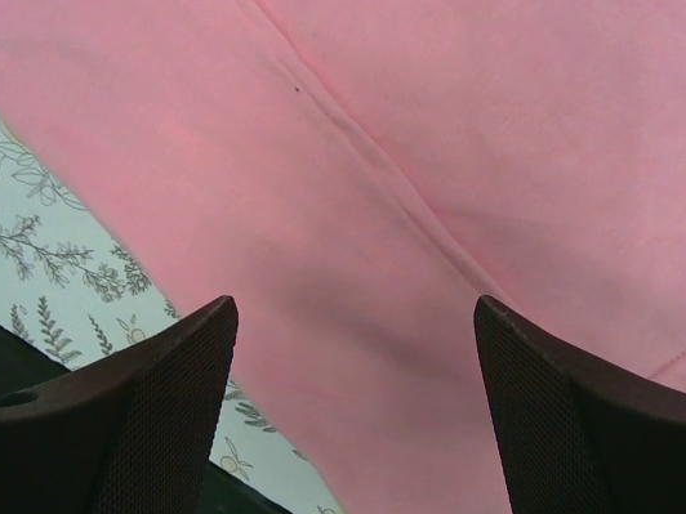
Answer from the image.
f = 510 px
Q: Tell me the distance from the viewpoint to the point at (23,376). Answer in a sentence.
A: The camera is 267 millimeters from the point at (23,376).
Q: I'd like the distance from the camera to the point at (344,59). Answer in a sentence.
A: I'd estimate 186 millimeters.
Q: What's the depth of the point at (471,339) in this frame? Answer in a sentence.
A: The camera is 193 millimeters from the point at (471,339).
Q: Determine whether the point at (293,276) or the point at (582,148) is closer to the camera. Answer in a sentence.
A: Pretty sure it's the point at (582,148).
